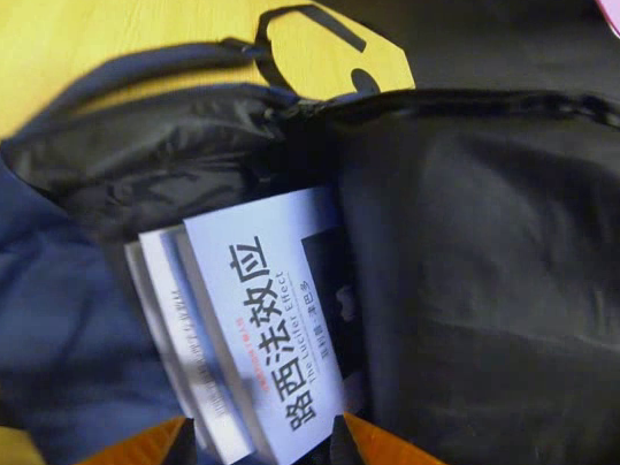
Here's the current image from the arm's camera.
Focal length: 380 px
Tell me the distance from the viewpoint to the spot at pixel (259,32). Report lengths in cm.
30.8 centimeters
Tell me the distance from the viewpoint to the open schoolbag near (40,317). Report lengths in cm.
14.1 centimeters
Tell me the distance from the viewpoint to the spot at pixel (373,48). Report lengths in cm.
45.5 centimeters
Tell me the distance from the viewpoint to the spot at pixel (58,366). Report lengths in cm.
14.1 centimeters
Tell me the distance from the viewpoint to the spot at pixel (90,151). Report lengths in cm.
14.5 centimeters
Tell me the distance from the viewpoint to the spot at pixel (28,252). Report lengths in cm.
14.0 centimeters
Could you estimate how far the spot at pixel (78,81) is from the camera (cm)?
18.1 centimeters
